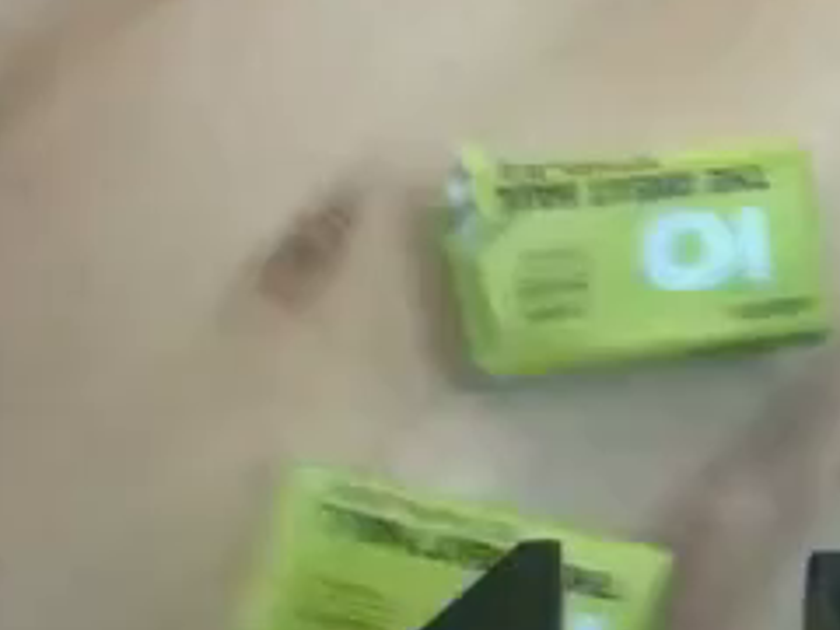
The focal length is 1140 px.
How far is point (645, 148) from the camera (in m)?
0.214
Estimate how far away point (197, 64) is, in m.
0.185
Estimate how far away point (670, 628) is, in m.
0.207
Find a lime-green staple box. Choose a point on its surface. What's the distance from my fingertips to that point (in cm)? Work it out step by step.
Where the fingertips would meet: pixel (688, 601), depth ~ 11.0 cm
Lime-green staple box: pixel (631, 260), depth ~ 19.2 cm
Ahead = object depth - fingertip depth = 19.2 - 11.0 = 8.2 cm
Right of the fingertips ~ -0.2 cm
Down from the fingertips ~ -4.3 cm
Distance = sqrt(ahead**2 + right**2 + down**2) = sqrt(8.2**2 + (-0.2)**2 + (-4.3)**2) = 9.3 cm
